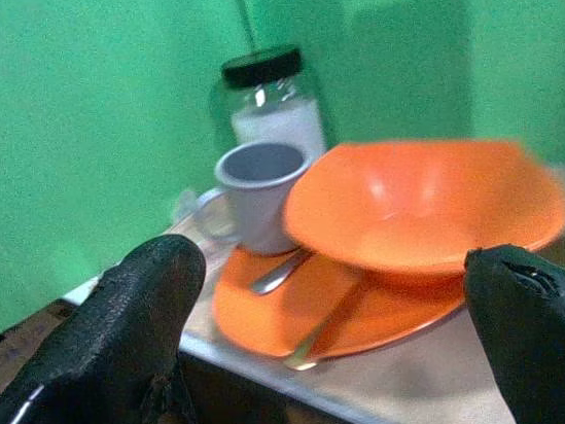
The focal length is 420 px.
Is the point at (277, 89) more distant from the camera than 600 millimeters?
no

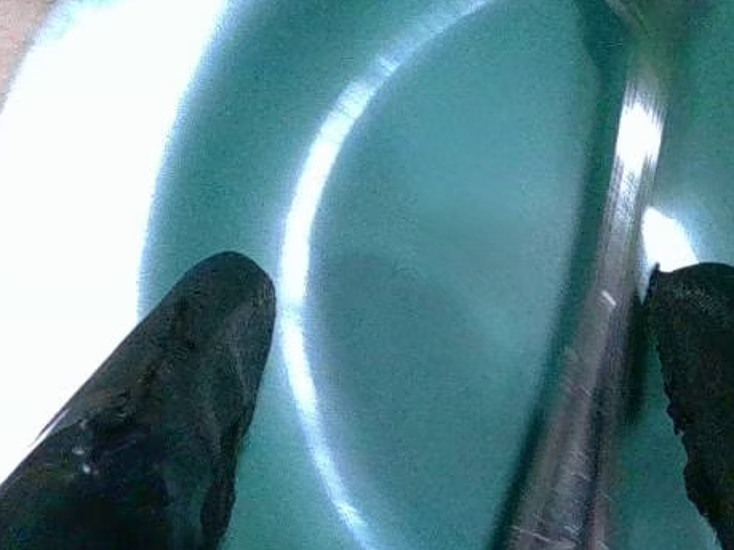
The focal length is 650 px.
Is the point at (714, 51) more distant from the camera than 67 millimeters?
yes

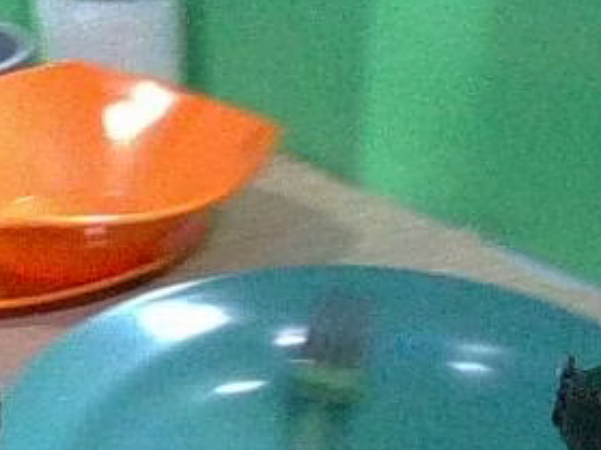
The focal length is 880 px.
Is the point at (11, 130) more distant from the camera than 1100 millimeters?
no

